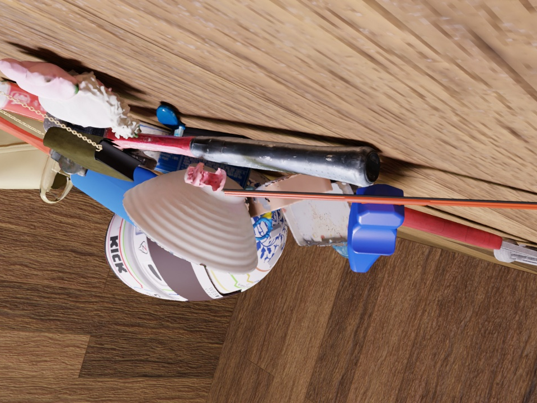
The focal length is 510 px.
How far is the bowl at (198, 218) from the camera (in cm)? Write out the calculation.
Edge pixels: (130, 218), (251, 218)
Real size across the line of sight ≈ 14.1 cm
Size in the image = 251 - 130 = 121 px
Depth = focal length · real size / size in the image = 510 · 14.1 / 121 = 59.4 cm
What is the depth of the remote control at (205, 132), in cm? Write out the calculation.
Edge pixels: (174, 135), (249, 137)
Real size across the line of sight ≈ 8.2 cm
Size in the image = √((249 - 174)² + (137 - 135)²) = 75 px
Depth = focal length · real size / size in the image = 510 · 8.2 / 75 = 55.8 cm
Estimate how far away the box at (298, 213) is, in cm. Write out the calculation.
Edge pixels: (249, 207), (349, 207)
Real size across the line of sight ≈ 12.4 cm
Size in the image = 349 - 249 = 100 px
Depth = focal length · real size / size in the image = 510 · 12.4 / 100 = 63.2 cm
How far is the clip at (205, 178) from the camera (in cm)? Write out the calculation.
Edge pixels: (186, 170), (225, 183)
Real size across the line of sight ≈ 3.7 cm
Size in the image = √((225 - 186)² + (183 - 170)²) = 41 px
Depth = focal length · real size / size in the image = 510 · 3.7 / 41 = 46.0 cm
